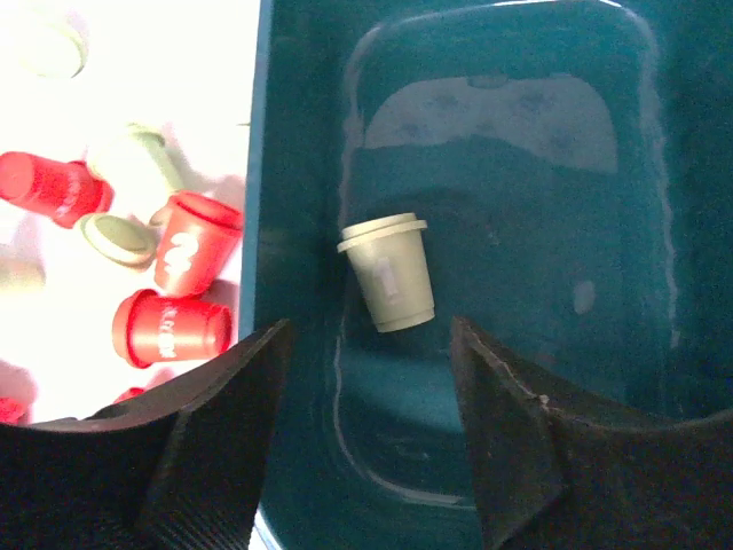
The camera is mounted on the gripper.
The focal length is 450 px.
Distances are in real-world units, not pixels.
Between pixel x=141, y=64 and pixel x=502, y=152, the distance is 19.7 cm.
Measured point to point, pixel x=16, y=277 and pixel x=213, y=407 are 20.1 cm apart.
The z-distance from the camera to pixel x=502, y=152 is 19.6 cm.
